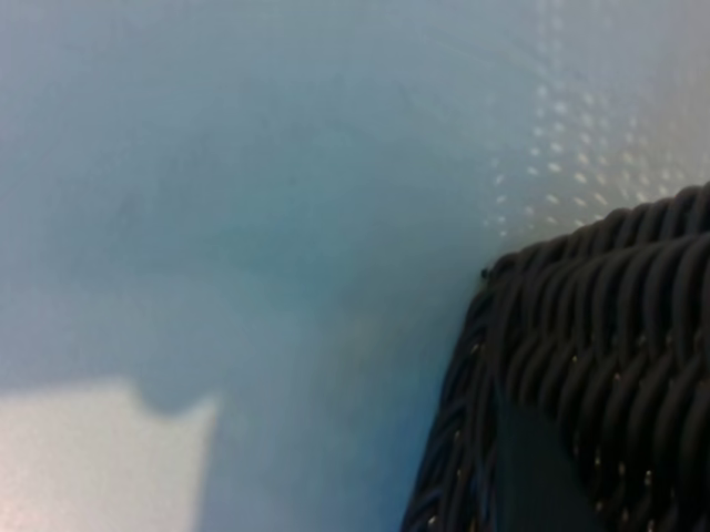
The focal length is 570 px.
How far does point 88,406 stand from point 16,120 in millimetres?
65

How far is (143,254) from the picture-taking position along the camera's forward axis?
13.4 centimetres

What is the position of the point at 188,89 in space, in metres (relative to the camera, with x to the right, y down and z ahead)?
(-0.040, -0.037, 0.131)

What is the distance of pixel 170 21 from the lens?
0.126 meters

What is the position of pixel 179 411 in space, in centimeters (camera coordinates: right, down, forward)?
(-4.7, 4.1, 14.7)

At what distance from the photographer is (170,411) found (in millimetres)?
145

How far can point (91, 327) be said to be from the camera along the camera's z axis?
0.131 m

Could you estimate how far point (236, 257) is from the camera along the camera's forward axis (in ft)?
0.481

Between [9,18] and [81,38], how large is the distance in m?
0.013

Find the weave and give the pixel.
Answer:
(621, 321)

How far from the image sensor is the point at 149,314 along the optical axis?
0.138m

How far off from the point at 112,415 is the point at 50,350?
22 millimetres

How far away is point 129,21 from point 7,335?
2.81 inches

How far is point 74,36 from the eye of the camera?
0.386 ft

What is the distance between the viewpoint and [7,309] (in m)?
0.121
